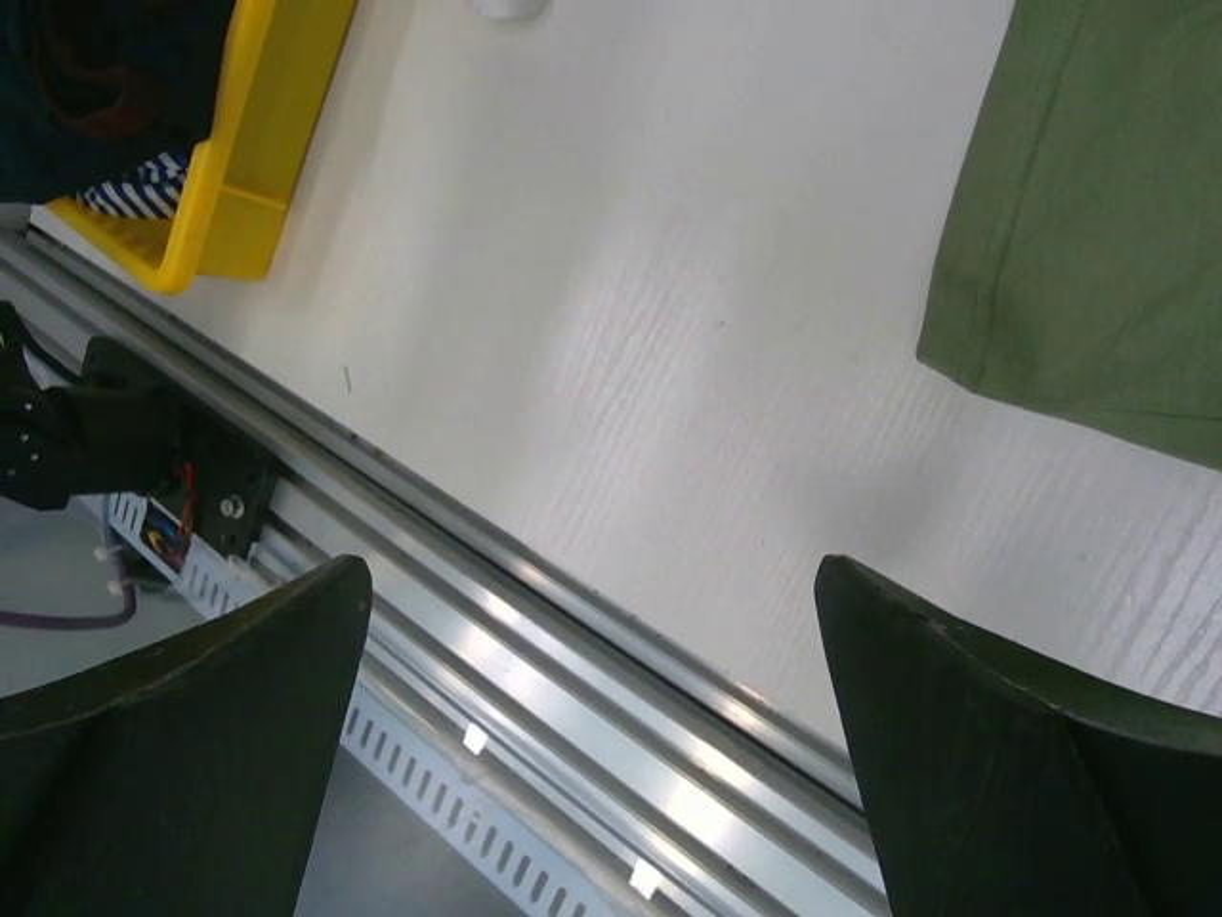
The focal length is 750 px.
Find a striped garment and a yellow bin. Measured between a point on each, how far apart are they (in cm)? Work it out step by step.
Striped garment: at (146, 191), depth: about 40.9 cm
Yellow bin: at (281, 48), depth: about 36.2 cm
Offset in the image plane: about 11.0 cm
Depth offset = 40.9 - 36.2 = 4.7 cm
Straight-line distance = sqrt(offset in the image plane^2 + depth offset^2) = sqrt(11.0^2 + 4.7^2) = 12.0 cm
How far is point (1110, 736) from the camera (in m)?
0.07
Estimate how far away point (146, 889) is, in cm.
7.6
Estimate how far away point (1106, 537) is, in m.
0.24
